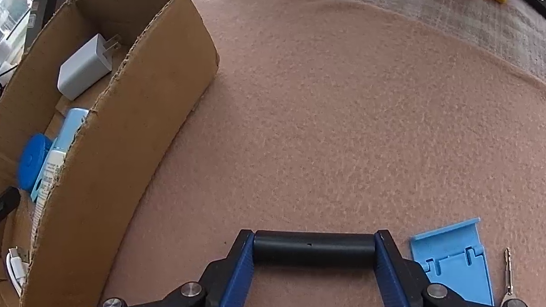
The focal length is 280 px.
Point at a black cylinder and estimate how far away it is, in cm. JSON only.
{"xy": [314, 248], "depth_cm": 11.0}
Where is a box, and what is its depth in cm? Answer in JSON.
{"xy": [130, 131], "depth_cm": 10.7}
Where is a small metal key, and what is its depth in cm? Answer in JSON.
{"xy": [507, 273], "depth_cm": 11.0}
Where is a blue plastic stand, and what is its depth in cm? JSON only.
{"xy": [454, 266], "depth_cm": 11.2}
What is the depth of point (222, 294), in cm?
7.4
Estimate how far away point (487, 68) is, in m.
0.155
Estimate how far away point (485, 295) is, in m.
0.105
